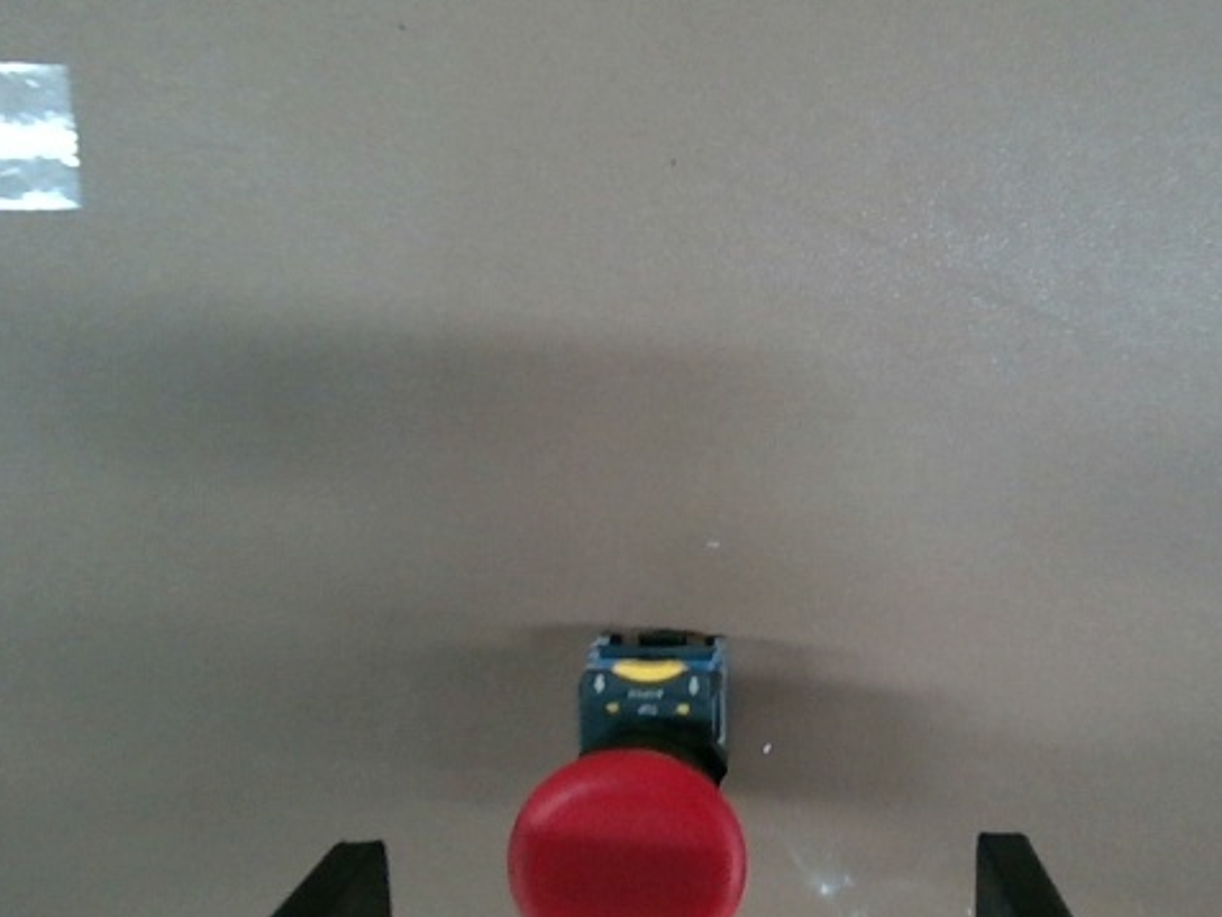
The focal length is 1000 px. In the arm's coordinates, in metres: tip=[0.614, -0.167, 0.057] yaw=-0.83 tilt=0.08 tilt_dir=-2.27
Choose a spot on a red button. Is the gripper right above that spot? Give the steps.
Red button: at (626, 843)
Where the gripper would land: (688, 860)
Gap right in the picture ≈ -0.010 m
Gap up in the picture ≈ 0.005 m
Picture right, in the arm's axes = (cos(yaw), sin(yaw)) = (cos(-0.83), sin(-0.83)) = (0.675, -0.738)
Picture up, in the arm's axes = (-sin(yaw), cos(yaw)) = (0.738, 0.675)
Move = gap right · picture right + gap up · picture up = -0.010 · (0.675, -0.738) + 0.005 · (0.738, 0.675) = (-0.003, 0.011) m
New position = tip + move = (0.614, -0.167) + (-0.003, 0.011) = (0.611, -0.156) m
Length of the move = √((-0.003)² + 0.011²) = 0.011 m
Lined up (within 0.02 m)? 0.011 < 0.02, so yes
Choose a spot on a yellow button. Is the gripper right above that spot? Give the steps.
Yellow button: at (636, 667)
Where the gripper would land: (688, 860)
Gap right in the picture ≈ -0.012 m
Gap up in the picture ≈ 0.021 m
Picture right, in the arm's axes = (cos(yaw), sin(yaw)) = (cos(-0.83), sin(-0.83)) = (0.675, -0.738)
Picture up, in the arm's axes = (-sin(yaw), cos(yaw)) = (0.738, 0.675)
Move = gap right · picture right + gap up · picture up = -0.012 · (0.675, -0.738) + 0.021 · (0.738, 0.675) = (0.007, 0.023) m
New position = tip + move = (0.614, -0.167) + (0.007, 0.023) = (0.621, -0.144) m
Length of the move = √(0.007² + 0.023²) = 0.024 m
Lined up (within 0.02 m)? 0.024 ≥ 0.02, so no
